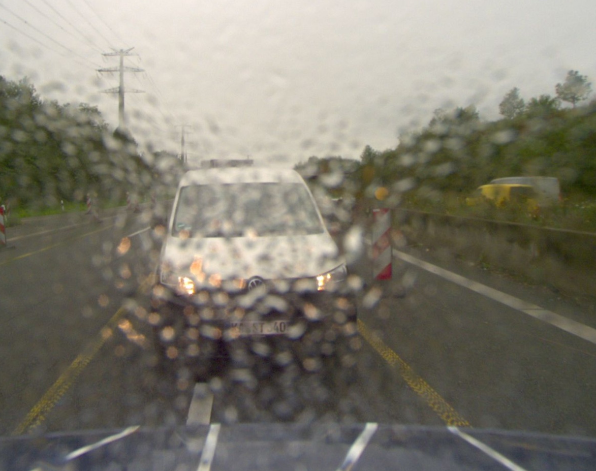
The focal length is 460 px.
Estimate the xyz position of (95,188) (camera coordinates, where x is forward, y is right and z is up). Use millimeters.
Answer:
(50429, -23980, 5418)

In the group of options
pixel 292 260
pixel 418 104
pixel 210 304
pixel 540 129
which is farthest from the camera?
pixel 540 129

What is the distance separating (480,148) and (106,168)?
49.7 meters

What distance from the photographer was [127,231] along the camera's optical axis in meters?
17.5

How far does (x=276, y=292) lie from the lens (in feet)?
12.0

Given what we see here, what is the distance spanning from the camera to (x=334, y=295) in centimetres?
409

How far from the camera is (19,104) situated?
182 ft

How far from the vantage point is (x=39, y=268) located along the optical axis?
954cm

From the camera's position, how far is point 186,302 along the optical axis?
3526 mm

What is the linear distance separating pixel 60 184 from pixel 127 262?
36.1m

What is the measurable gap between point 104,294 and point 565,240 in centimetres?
697

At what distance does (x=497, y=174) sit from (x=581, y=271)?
59.8 meters

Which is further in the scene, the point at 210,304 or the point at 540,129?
the point at 540,129

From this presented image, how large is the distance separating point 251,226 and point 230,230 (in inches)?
11.4

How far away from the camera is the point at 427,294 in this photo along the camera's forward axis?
672cm

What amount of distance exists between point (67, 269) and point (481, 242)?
8255 mm

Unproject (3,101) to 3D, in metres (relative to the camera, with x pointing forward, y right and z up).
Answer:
(52.57, -38.25, 17.10)

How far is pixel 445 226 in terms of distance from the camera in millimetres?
10969

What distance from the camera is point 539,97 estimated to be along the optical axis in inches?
2928

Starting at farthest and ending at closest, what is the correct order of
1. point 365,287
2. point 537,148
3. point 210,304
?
point 537,148 > point 365,287 > point 210,304

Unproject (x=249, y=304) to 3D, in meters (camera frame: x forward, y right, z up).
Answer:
(3.48, -0.40, -0.51)

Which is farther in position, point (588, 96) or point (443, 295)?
point (588, 96)

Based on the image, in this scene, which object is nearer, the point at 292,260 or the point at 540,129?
the point at 292,260
